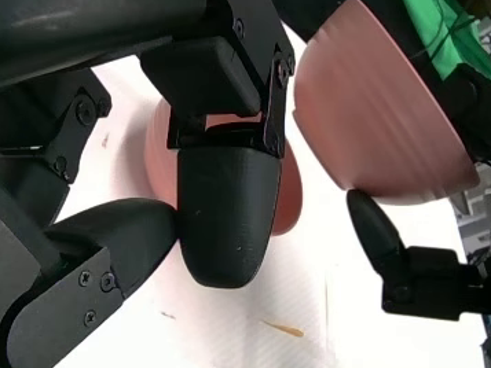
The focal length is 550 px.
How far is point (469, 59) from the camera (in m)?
1.074
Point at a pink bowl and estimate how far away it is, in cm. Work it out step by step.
Pixel: (376, 127)
Endpoints: (315, 37), (424, 200)
Size in pixels = sqrt((424 - 315)^2 + (200 - 37)^2) = 196 px
Real size ≈ 9.4 cm
Distance from the camera = focal length * real size / size in pixels = 550 * 9.4 / 196 = 26.4 cm
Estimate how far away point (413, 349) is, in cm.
52.8
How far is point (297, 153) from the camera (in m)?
0.536
